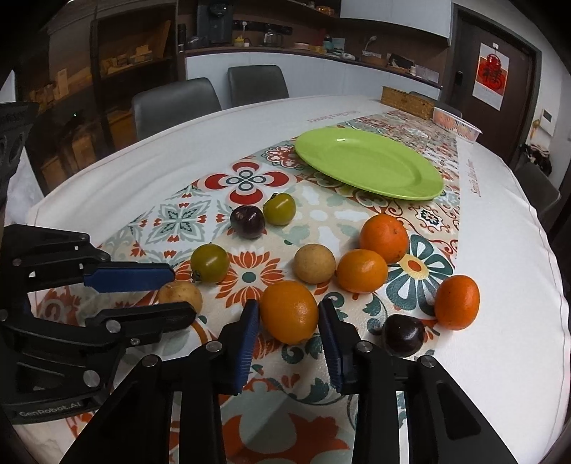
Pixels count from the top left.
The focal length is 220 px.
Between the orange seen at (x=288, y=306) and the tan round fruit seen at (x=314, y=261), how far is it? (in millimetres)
Looks like 39 millimetres.
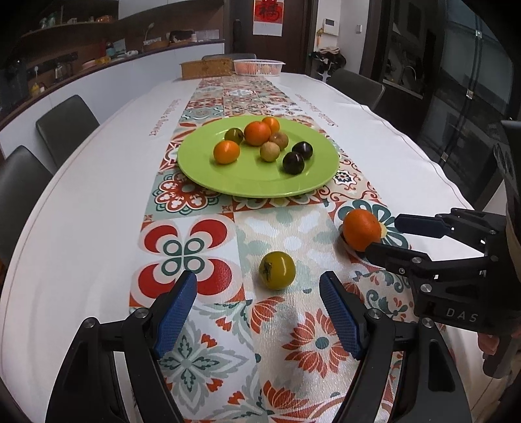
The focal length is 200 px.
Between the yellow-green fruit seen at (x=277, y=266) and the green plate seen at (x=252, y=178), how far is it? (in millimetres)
Looks like 123 millimetres.
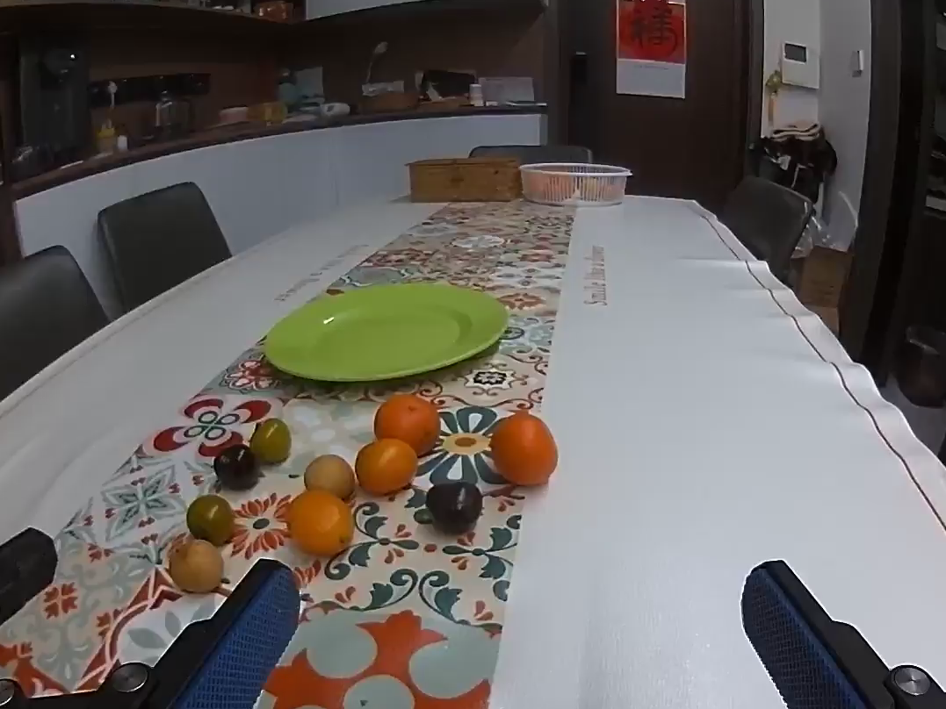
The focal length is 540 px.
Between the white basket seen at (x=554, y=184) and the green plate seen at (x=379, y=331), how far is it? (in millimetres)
Looks like 795 millimetres.
